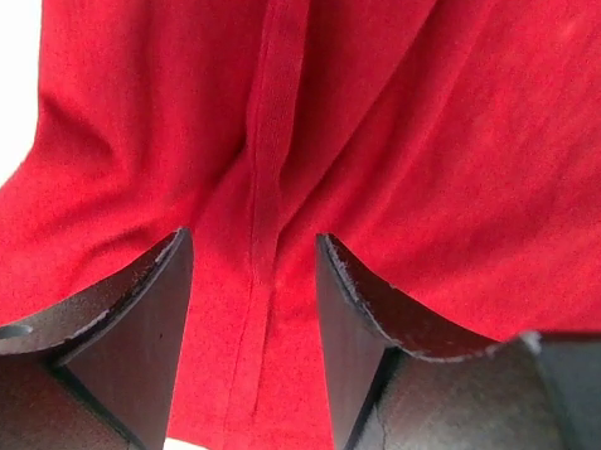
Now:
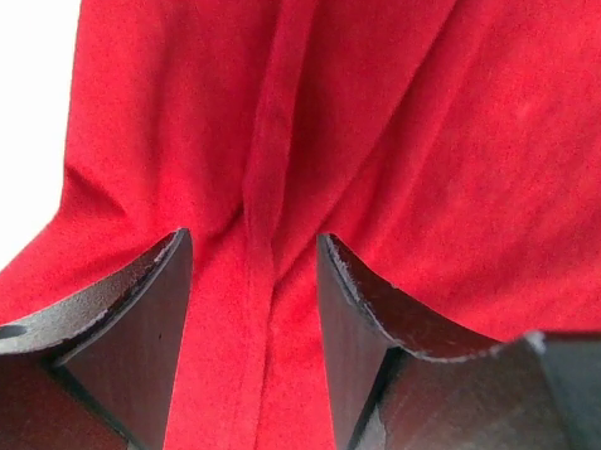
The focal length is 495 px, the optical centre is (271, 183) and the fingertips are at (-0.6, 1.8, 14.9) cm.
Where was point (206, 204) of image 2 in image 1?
[204, 138]
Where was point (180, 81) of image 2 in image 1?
out of view
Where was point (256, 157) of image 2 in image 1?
[263, 83]
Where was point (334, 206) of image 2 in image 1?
[350, 137]
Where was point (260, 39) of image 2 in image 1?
out of view
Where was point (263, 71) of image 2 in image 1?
out of view
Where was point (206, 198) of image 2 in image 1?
[203, 130]
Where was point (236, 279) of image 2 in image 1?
[238, 224]
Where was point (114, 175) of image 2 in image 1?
[97, 105]
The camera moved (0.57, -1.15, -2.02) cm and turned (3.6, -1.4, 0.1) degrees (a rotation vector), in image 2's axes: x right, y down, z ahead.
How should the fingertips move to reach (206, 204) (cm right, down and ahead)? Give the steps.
In image 1: (204, 138)
Lens distortion: small
Corrected for the turn = (204, 138) rotated by (-3.6, 1.4, -0.1) degrees = (216, 169)
Shift in y = 169 - 204 = -35 px
Pixels from centre = 169 - 183 = -14 px
Depth = (focal length * move down - pixels from centre * move ahead) / shift = (495 * (-1.15) - (-14) * (-2.02)) / (-35) = (-569.25 - 28.28) / (-35) = -597.53 / (-35) = 17.1 cm
Right of the camera = (x - centre x) * depth / focal length = (206 - 271) * 17.1 / 495 = -2.2 cm
Down from the camera = (y - centre y) * depth / focal length = (204 - 183) * 17.1 / 495 = 0.7 cm
Offset = (right, down, depth) - fingertips = (-2.2, 0.7, 17.1) - (-0.6, 1.8, 14.9) = (-1.6, -1.1, 2.2) cm
Between the fingers? no
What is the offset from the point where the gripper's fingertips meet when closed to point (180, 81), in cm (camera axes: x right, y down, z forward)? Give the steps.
In image 1: out of view, so can't triangulate
Depth ≈ 16.1 cm
Right of the camera = (x - centre x) * depth / focal length = (180 - 271) * 16.1 / 495 = -3.0 cm
Down from the camera = (y - centre y) * depth / focal length = (81 - 183) * 16.1 / 495 = -3.3 cm
Offset = (right, down, depth) - fingertips = (-3.0, -3.3, 16.1) - (-0.6, 1.8, 14.9) = (-2.4, -5.1, 1.2) cm
Between the fingers? no
